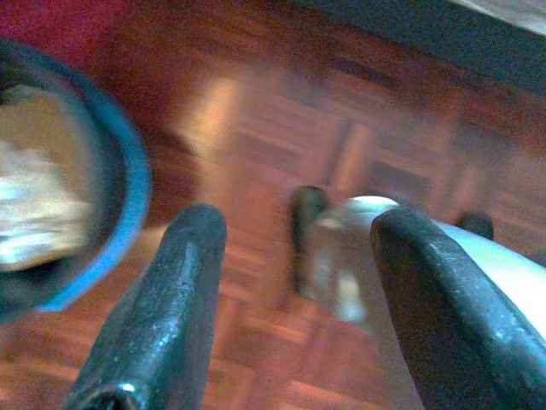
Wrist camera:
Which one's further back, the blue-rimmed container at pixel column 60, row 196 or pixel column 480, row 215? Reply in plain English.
Out of the blue-rimmed container at pixel column 60, row 196 and pixel column 480, row 215, the one further from the camera is pixel column 480, row 215.
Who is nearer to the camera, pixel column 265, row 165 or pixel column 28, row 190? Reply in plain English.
Between pixel column 265, row 165 and pixel column 28, row 190, the one more in the foreground is pixel column 28, row 190.
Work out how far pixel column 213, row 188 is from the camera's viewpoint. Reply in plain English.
Pixel column 213, row 188 sits 63 cm from the camera.
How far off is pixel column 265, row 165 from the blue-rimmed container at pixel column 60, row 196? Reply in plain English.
As the crow flies, the blue-rimmed container at pixel column 60, row 196 to pixel column 265, row 165 is 33 cm.
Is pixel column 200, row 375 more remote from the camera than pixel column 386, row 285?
no
